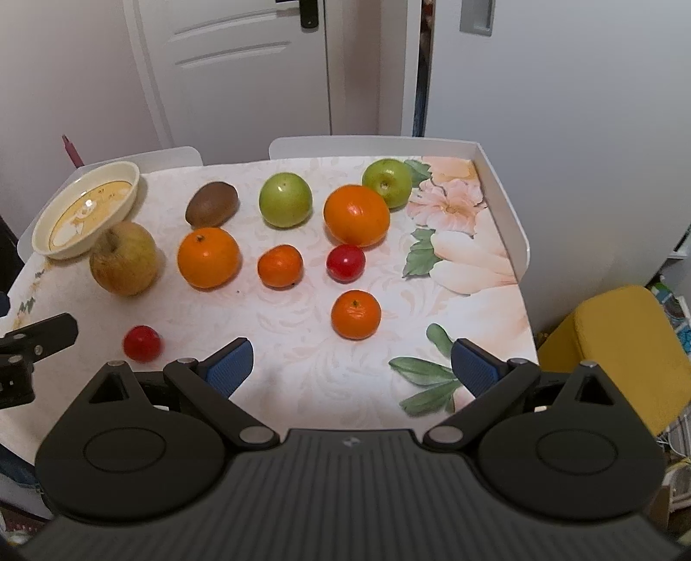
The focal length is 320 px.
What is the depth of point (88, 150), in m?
0.81
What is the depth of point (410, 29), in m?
0.33
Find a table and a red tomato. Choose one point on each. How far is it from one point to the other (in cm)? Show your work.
Table: pixel (467, 267), depth ≈ 28.5 cm
Red tomato: pixel (345, 262), depth ≈ 26.5 cm
Difference in the image plane ≈ 11.2 cm
Depth difference = 28.5 - 26.5 = 2.0 cm
Straight-line distance = √(difference in the image plane² + depth difference²) = √(11.2² + 2.0²) = 11.4 cm
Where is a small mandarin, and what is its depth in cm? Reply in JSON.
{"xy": [356, 314], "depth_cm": 22.7}
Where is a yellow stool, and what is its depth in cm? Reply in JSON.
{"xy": [613, 346], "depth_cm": 53.2}
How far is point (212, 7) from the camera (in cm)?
82.8
